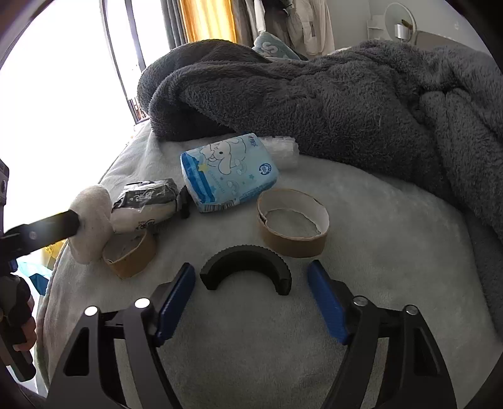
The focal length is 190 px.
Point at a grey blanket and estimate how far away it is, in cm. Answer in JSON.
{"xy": [346, 101], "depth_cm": 17.0}
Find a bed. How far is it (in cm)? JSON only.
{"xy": [393, 283], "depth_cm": 9.6}
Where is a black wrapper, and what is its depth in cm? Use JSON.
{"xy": [145, 204], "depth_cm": 12.0}
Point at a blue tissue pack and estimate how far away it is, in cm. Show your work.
Pixel: (229, 173)
Opposite edges: (186, 185), (272, 160)
Size in pixels = sqrt((272 - 186)^2 + (185 - 160)^2) = 90 px
Actual size ≈ 7.6 cm
Depth = focal length * actual size / size in pixels = 190 * 7.6 / 90 = 16.0 cm
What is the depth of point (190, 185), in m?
0.150
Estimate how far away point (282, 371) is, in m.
0.072
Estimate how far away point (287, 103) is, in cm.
19.3
